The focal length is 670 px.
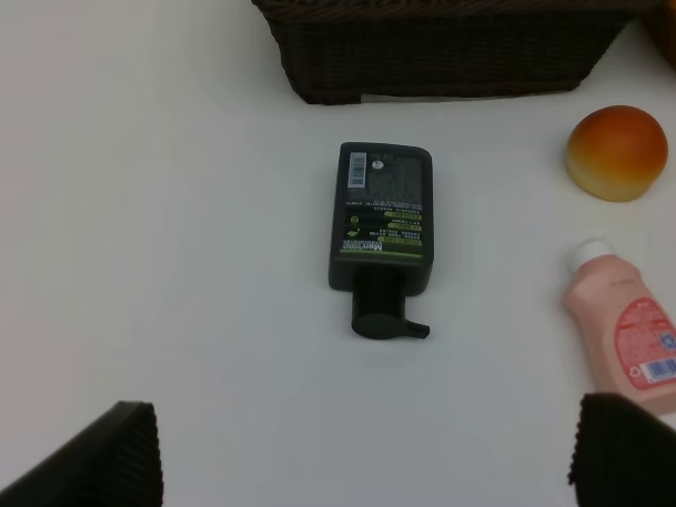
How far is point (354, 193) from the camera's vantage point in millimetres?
433

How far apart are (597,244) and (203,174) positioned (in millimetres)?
272

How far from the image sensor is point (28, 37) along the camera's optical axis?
552 mm

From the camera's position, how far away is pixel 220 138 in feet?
1.64

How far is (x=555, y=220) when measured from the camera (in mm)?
473

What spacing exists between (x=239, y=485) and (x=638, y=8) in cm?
40.5

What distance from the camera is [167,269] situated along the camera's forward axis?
0.43 metres

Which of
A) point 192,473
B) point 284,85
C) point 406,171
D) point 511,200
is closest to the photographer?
point 192,473

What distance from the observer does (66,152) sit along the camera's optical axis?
1.589 feet

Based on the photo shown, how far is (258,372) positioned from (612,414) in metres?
0.30

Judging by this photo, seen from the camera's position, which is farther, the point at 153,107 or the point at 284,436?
the point at 153,107

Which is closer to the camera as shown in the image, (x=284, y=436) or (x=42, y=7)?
(x=284, y=436)

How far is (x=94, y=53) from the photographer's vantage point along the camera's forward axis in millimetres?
545

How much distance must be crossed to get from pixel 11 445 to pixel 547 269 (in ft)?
1.11

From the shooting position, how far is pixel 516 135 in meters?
0.52

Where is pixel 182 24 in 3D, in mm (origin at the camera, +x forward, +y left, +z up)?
(572, 130, 192)

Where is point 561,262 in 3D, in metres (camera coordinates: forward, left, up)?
(0.452, -0.150, -0.006)

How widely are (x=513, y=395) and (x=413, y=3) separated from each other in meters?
0.26

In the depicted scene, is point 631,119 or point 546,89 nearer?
point 631,119

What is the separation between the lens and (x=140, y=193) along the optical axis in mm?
467

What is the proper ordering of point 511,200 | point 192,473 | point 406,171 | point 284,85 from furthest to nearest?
point 284,85, point 511,200, point 406,171, point 192,473

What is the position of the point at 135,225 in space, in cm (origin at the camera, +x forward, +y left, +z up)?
(45.2, 13.4, 1.8)

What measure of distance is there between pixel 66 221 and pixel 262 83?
0.19 metres
